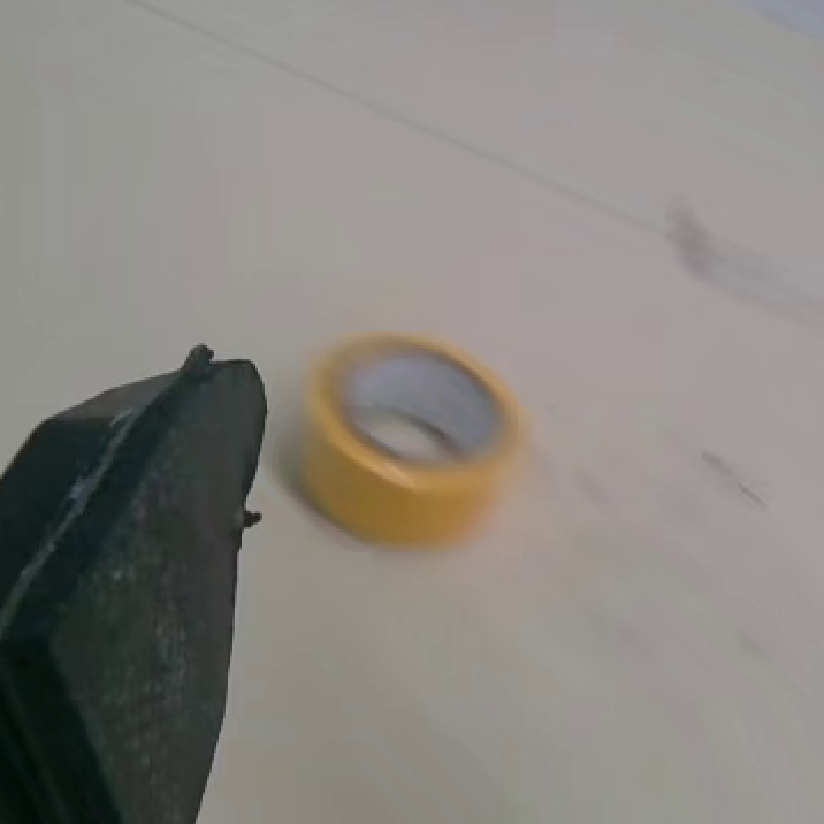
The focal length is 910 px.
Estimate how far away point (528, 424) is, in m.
0.26
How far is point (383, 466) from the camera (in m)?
0.19
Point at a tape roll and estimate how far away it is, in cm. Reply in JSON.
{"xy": [383, 390], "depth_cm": 22.2}
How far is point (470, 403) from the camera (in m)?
0.22
